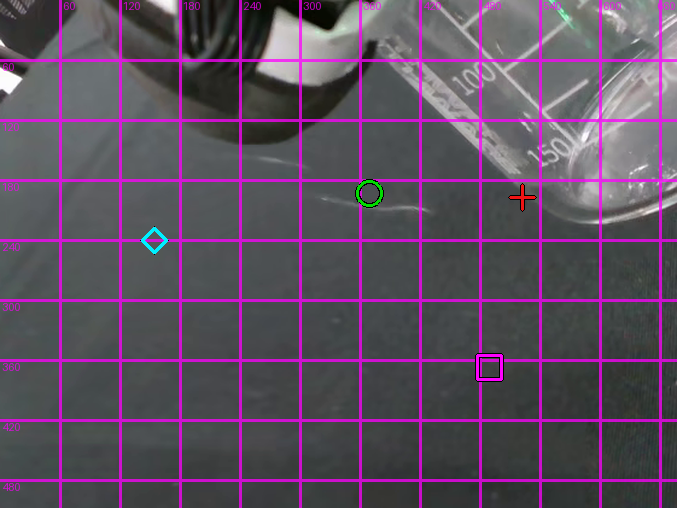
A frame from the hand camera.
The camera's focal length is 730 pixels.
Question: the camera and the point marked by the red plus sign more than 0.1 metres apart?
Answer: yes

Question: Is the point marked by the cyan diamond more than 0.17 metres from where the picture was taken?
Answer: yes

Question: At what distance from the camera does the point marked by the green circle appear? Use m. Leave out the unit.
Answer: 0.285

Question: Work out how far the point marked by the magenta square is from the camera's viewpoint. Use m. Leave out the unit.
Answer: 0.203

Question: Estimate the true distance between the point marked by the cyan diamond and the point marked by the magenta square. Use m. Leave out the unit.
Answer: 0.205

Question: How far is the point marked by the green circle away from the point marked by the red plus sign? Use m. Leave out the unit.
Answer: 0.067

